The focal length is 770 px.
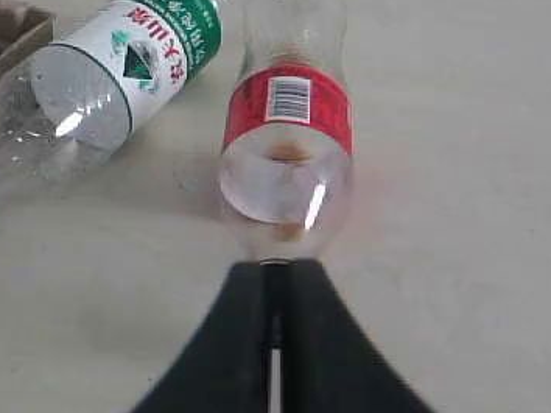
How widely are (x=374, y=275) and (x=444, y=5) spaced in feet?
0.863

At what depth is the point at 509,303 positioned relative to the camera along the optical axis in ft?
1.128

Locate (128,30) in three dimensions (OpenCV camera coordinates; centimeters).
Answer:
(-7.5, -8.9, 38.2)

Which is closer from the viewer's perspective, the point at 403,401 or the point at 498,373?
the point at 403,401

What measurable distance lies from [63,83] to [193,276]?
110mm

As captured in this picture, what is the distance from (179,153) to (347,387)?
0.340 meters

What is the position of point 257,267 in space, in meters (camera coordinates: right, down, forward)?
(-0.003, 0.009, 0.117)

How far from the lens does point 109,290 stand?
348mm

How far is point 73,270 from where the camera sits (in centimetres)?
35.7

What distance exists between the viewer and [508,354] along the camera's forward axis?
325mm

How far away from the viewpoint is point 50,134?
357mm

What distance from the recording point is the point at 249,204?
0.337 meters

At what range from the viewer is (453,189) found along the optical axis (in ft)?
1.299

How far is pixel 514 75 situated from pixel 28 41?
289mm

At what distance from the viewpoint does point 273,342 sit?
104 millimetres

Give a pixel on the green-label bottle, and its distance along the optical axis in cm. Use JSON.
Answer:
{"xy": [98, 103], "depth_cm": 36.6}

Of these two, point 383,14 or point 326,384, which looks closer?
point 326,384

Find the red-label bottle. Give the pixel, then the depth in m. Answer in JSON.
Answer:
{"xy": [285, 119], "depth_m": 0.330}

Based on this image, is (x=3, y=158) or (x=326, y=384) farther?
(x=3, y=158)
